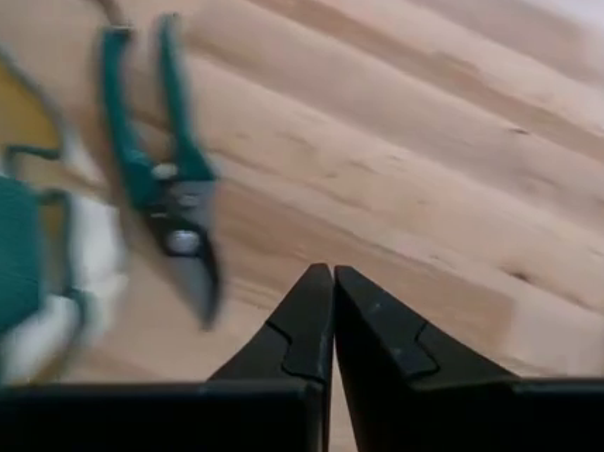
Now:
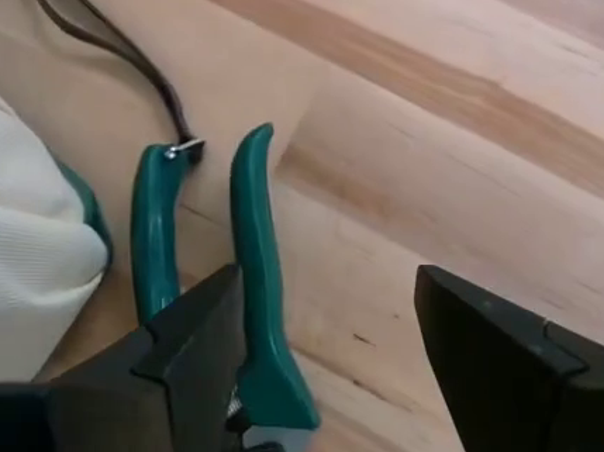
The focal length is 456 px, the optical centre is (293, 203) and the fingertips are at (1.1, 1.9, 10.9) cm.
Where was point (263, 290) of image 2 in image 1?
[180, 97]
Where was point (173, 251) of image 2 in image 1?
[128, 90]
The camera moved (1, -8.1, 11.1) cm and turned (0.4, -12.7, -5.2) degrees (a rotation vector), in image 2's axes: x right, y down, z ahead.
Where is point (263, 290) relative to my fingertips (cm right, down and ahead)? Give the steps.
In image 1: (180, 97)
Lens distortion: small
Without the rotation = (180, 97) rotated by (-0.4, 12.7, 5.2) degrees = (293, 98)
Disparity in y = 98 - 290 = -192 px
Pixels from centre = 98 - 203 = -105 px
Depth = (focal length * move down - pixels from centre * move ahead) / disparity = (456 * (-8.1) - (-105) * 11.1) / (-192) = (-3693.6 - (-1165.5)) / (-192) = -2528.1 / (-192) = 13.2 cm
Right of the camera = (x - centre x) * depth / focal length = (263 - 293) * 13.2 / 456 = -0.9 cm
Down from the camera = (y - centre y) * depth / focal length = (290 - 203) * 13.2 / 456 = 2.5 cm
From the fingertips = (right, down, depth) - fingertips = (-0.9, 2.5, 13.2) - (1.1, 1.9, 10.9) = (-2.0, 0.6, 2.3) cm
Between the fingers? no
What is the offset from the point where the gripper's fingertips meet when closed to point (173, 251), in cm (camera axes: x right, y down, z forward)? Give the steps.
In image 1: (128, 90)
Lens distortion: small
Without the rotation = (128, 90) rotated by (-0.4, 12.7, 5.2) degrees = (246, 90)
Disparity in y = 90 - 251 = -161 px
Pixels from centre = 90 - 203 = -113 px
Depth = (focal length * move down - pixels from centre * move ahead) / disparity = (456 * (-8.1) - (-113) * 11.1) / (-161) = (-3693.6 - (-1254.3)) / (-161) = -2439.3 / (-161) = 15.2 cm
Right of the camera = (x - centre x) * depth / focal length = (173 - 293) * 15.2 / 456 = -4.0 cm
Down from the camera = (y - centre y) * depth / focal length = (251 - 203) * 15.2 / 456 = 1.6 cm
From the fingertips = (right, down, depth) - fingertips = (-4.0, 1.6, 15.2) - (1.1, 1.9, 10.9) = (-5.1, -0.3, 4.3) cm
Between the fingers? no
